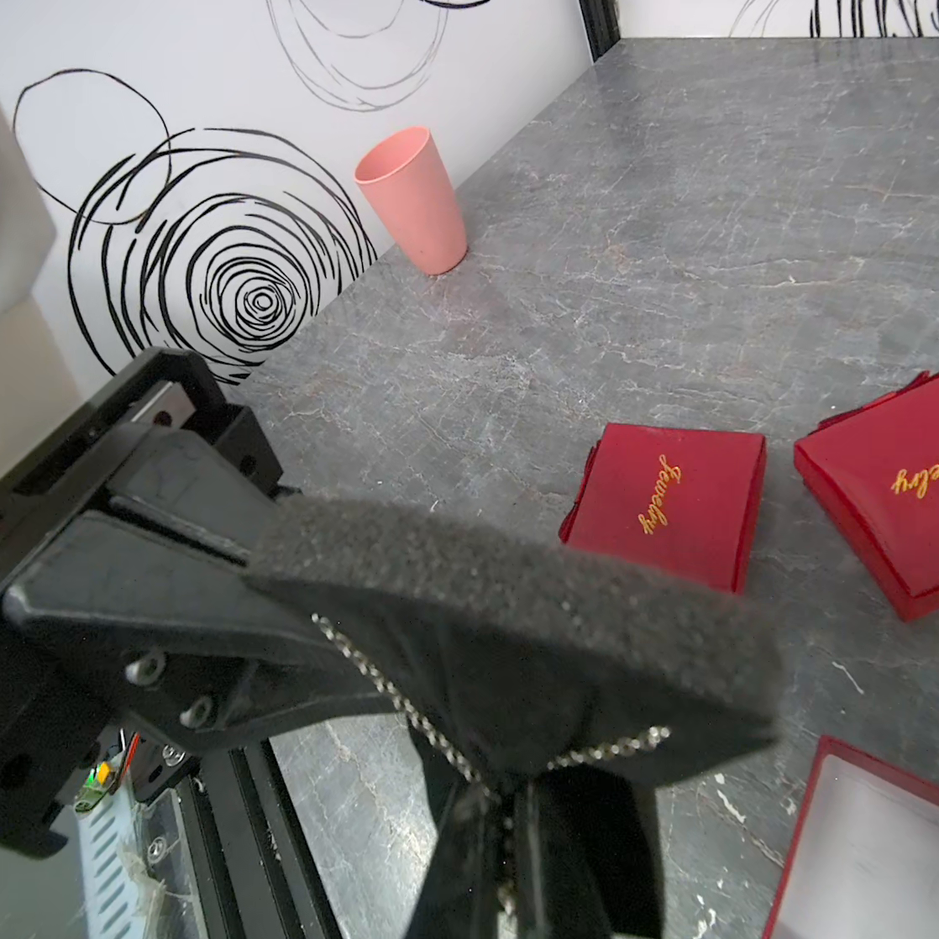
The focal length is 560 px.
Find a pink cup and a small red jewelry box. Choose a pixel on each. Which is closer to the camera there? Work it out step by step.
Pink cup: pixel (404, 179), depth ≈ 47.5 cm
Small red jewelry box: pixel (925, 889), depth ≈ 20.3 cm
Compare the depths: 20.3 < 47.5
Answer: small red jewelry box
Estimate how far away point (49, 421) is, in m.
0.123
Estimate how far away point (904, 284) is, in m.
0.343
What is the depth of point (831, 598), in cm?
26.6
